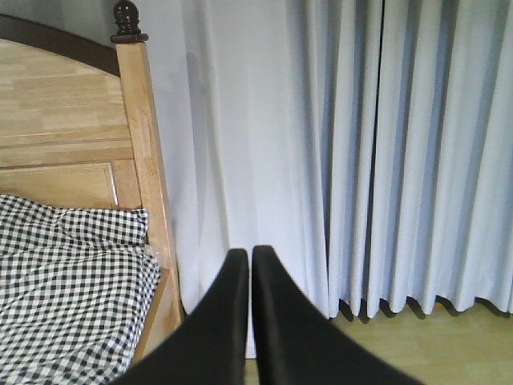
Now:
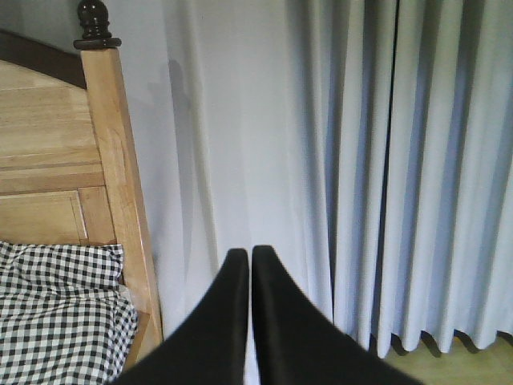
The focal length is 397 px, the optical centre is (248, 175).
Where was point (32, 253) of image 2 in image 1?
[72, 215]
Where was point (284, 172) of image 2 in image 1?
[284, 150]
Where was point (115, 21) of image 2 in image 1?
[143, 19]
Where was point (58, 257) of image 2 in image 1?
[94, 218]
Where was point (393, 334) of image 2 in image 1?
[381, 298]
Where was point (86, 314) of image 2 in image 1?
[121, 260]
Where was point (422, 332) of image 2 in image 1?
[408, 297]
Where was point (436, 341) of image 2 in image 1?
[420, 305]
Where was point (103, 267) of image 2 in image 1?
[131, 227]
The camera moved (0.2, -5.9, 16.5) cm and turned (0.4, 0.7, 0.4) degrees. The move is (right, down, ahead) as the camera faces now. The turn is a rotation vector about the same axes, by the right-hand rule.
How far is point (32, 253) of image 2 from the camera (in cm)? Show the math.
In image 1: (72, 215)
Lens distortion: small
Corrected for the turn = (72, 215) rotated by (-0.4, -0.7, -0.4) degrees = (66, 219)
Shift in x = 66 - 32 = 34 px
Pixels from centre = 66 - 248 = -182 px
Depth = (focal length * move right - pixels from centre * move ahead) / shift = (397 * 0.2 - (-182) * 16.5) / 34 = (79.4 - (-3003)) / 34 = 3082.4 / 34 = 90.7 cm
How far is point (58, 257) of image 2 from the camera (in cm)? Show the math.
In image 1: (94, 218)
Lens distortion: small
Corrected for the turn = (94, 218) rotated by (-0.4, -0.7, -0.4) degrees = (89, 222)
Shift in y = 222 - 257 = -35 px
Pixels from centre = 222 - 175 = 47 px
Depth = (focal length * move down - pixels from centre * move ahead) / shift = (397 * (-5.9) - 47 * 16.5) / (-35) = (-2342.3 - 775.5) / (-35) = -3117.8 / (-35) = 89.1 cm
